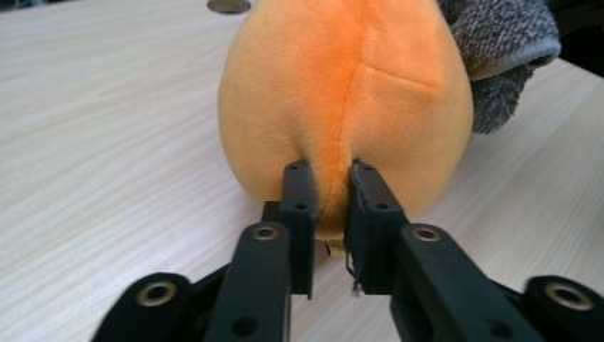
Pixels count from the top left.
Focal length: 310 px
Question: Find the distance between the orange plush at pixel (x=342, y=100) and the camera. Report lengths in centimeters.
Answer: 9.7 cm

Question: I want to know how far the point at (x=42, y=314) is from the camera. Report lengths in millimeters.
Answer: 139 mm

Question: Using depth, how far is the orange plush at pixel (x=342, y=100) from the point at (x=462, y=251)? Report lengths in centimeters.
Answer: 5.4 cm

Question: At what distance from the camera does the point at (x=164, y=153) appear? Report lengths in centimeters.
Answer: 20.5 cm

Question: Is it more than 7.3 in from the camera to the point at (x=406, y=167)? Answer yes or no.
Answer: no

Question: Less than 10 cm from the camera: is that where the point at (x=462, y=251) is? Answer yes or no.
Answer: yes

